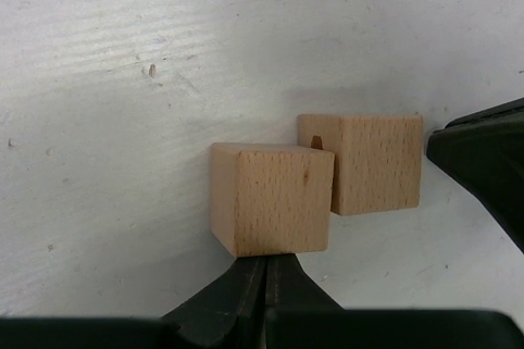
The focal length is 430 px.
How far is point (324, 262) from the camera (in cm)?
16.1
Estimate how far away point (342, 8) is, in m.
0.146
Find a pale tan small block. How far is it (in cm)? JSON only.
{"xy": [377, 150], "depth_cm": 12.9}
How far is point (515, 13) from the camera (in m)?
0.177
